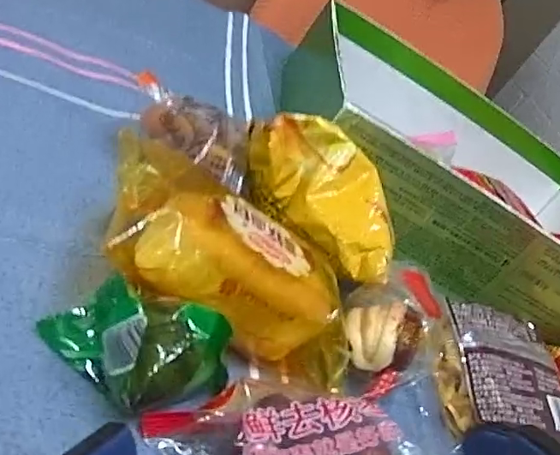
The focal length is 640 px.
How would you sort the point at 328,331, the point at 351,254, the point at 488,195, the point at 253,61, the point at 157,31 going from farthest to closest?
the point at 253,61 > the point at 157,31 > the point at 488,195 > the point at 351,254 > the point at 328,331

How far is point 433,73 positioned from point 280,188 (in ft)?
0.899

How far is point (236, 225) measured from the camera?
0.209 m

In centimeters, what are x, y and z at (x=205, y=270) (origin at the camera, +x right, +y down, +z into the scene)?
(-2.3, 1.3, 19.6)

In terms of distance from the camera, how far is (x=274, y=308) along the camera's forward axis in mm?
208

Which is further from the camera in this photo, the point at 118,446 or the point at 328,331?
the point at 328,331

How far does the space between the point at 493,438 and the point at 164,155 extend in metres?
0.143

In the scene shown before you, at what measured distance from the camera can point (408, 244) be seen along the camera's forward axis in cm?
32.9

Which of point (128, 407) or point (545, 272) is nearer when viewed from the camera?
point (128, 407)

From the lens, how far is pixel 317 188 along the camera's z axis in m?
0.257

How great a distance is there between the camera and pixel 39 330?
0.186 metres

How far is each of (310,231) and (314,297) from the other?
0.043 metres

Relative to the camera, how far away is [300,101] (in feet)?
1.217

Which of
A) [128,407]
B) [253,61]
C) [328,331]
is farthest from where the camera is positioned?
[253,61]

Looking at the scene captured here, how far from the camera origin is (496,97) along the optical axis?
4.063 feet

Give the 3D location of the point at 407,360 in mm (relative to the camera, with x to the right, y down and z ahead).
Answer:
(47, 49, 232)

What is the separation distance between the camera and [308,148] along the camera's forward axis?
261 mm

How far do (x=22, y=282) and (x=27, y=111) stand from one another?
101 mm

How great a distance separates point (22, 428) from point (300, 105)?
0.254 metres

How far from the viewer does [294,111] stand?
372mm

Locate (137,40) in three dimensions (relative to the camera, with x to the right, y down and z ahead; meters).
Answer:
(-0.089, -0.116, 0.377)

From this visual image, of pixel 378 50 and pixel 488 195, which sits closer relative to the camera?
pixel 488 195

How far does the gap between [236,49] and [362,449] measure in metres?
0.348
